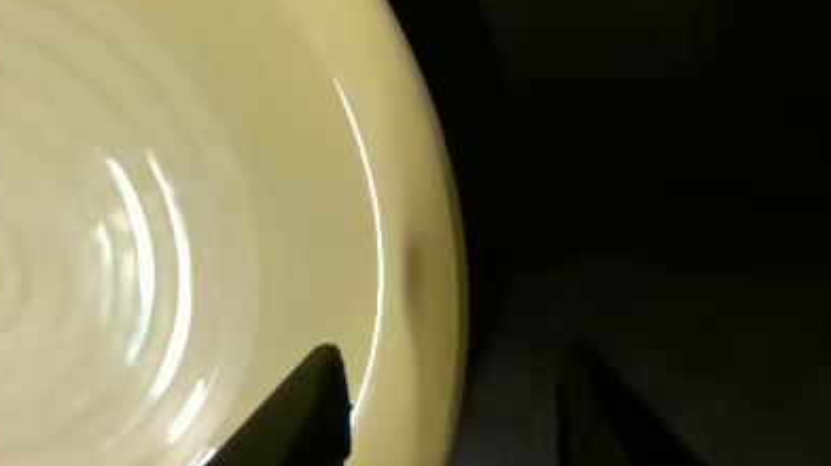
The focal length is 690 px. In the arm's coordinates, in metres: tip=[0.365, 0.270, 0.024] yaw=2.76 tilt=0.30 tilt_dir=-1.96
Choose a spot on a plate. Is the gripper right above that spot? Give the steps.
Plate: at (113, 193)
Going straight down, the gripper lands at: (438, 333)
Error right in the image ≈ -0.056 m
Error up in the image ≈ 0.025 m
Image right, in the arm's axes = (cos(yaw), sin(yaw)) = (cos(2.76), sin(2.76)) = (-0.928, 0.372)
Image up, in the arm's axes = (-sin(yaw), cos(yaw)) = (-0.372, -0.928)
Move = error right · image right + error up · image up = -0.056 · (-0.928, 0.372) + 0.025 · (-0.372, -0.928) = (0.043, -0.044) m
Target = tip + move = (0.365, 0.270) + (0.043, -0.044) = (0.408, 0.226) m
Length of the move = √(0.043² + (-0.044)²) = 0.062 m
Lined up (within 0.02 m)? 0.062 ≥ 0.02, so no
